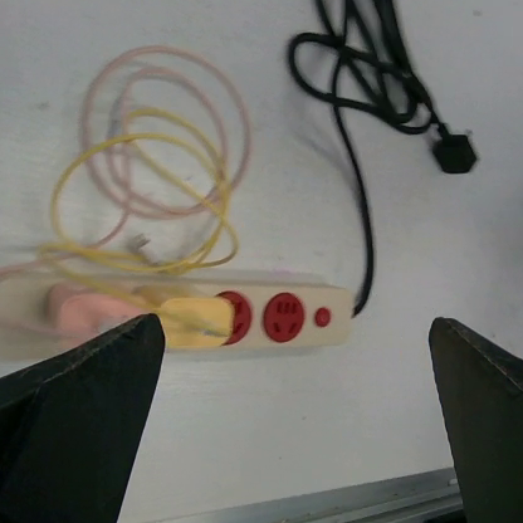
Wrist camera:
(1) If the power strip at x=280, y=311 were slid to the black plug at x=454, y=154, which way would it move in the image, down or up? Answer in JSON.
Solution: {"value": "up"}
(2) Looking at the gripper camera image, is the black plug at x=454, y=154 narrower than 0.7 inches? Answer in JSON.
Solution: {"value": false}
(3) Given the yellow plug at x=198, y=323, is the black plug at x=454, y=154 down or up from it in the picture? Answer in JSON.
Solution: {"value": "up"}
